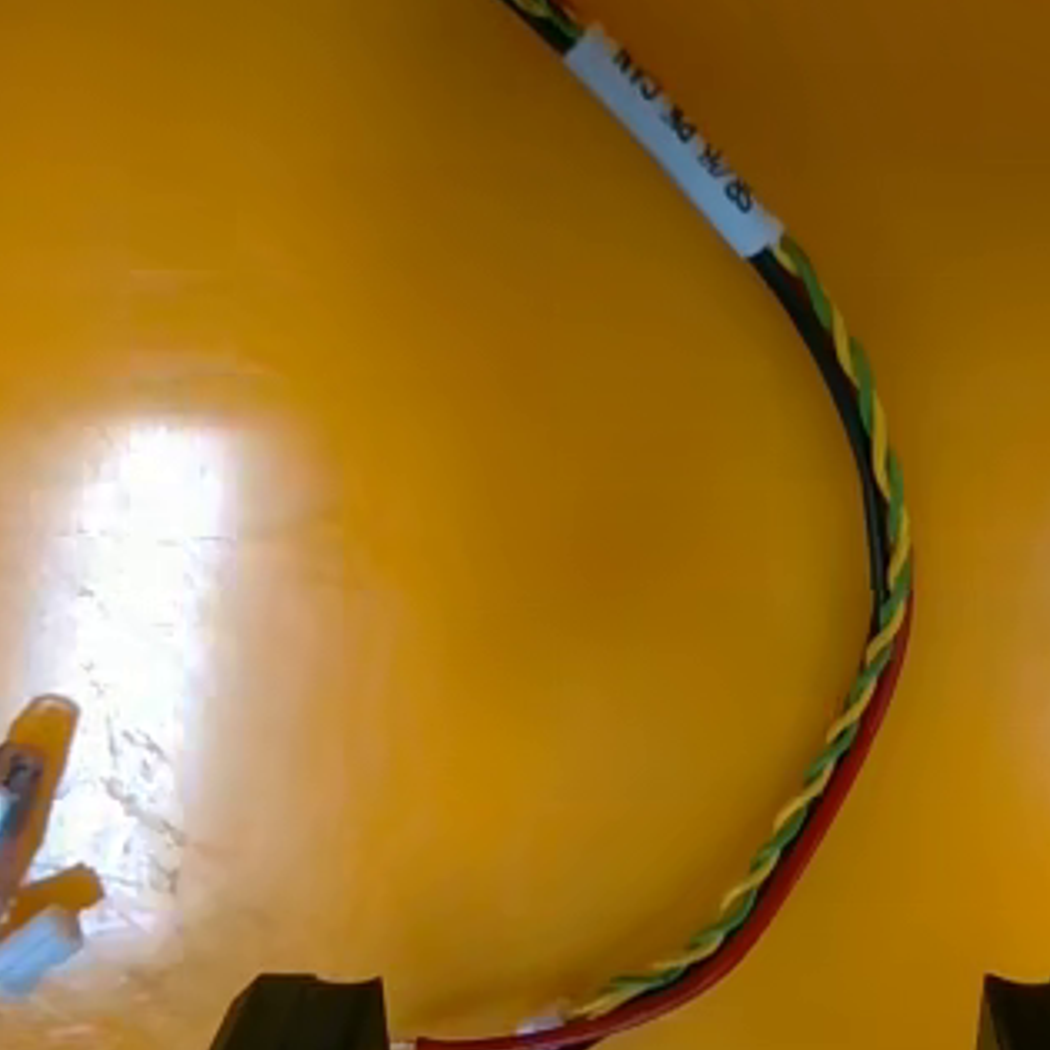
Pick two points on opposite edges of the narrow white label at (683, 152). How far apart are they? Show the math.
True size ≈ 2.3 cm
Edges: (581, 41), (768, 245)
Apparent size = sqrt((768 - 581)^2 + (245 - 41)^2) = 277 px
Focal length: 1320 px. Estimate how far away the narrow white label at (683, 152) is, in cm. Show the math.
Depth = focal length * true size / apparent size = 1320 * 2.3 / 277 = 11.0 cm
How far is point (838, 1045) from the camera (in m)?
0.152
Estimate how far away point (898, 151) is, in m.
0.118
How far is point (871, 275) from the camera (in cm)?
12.2
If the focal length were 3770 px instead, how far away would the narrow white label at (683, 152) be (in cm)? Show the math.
Depth = focal length * true size / apparent size = 3770 * 2.3 / 277 = 31.3 cm
